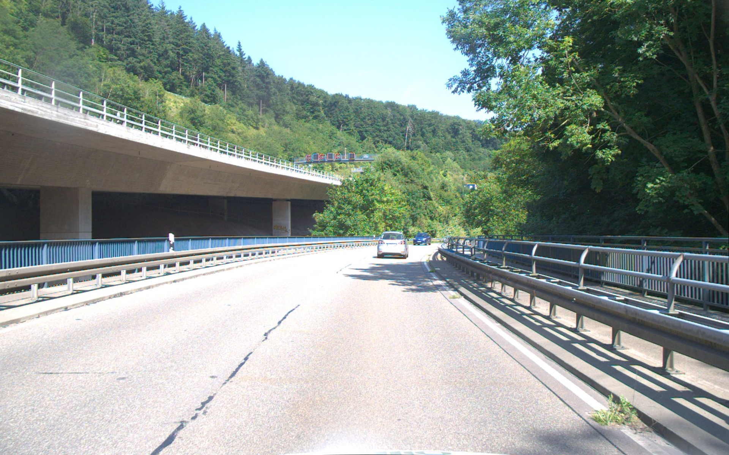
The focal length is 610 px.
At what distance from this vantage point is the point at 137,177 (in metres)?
44.9

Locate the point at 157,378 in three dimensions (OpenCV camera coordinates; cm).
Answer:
(-212, 147, 612)

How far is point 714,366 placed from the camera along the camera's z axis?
4980 mm

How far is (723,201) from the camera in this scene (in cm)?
1580

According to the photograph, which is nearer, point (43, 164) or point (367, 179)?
point (43, 164)

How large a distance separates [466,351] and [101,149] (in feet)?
116

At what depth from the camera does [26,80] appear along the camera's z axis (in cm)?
2455

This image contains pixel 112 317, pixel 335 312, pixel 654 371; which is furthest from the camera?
pixel 335 312

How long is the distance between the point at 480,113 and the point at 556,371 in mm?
8185

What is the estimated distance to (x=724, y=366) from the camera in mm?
4849

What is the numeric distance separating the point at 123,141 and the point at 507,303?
2761 cm

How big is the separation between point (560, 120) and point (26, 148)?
2746 cm

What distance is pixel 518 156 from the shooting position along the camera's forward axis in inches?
1237

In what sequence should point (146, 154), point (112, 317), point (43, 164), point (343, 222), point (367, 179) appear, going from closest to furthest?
point (112, 317)
point (43, 164)
point (146, 154)
point (343, 222)
point (367, 179)

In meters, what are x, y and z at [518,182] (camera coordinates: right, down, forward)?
(8.01, -2.16, 33.16)

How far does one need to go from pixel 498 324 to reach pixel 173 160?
4085cm

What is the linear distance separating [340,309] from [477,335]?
131 inches

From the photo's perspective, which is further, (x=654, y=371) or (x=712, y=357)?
(x=654, y=371)

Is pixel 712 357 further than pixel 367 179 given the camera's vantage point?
No

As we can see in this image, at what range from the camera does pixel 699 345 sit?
5.32 metres

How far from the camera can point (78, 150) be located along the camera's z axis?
118 feet

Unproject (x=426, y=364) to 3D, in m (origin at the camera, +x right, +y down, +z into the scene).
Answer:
(0.66, 1.57, 7.21)

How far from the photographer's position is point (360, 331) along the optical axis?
368 inches
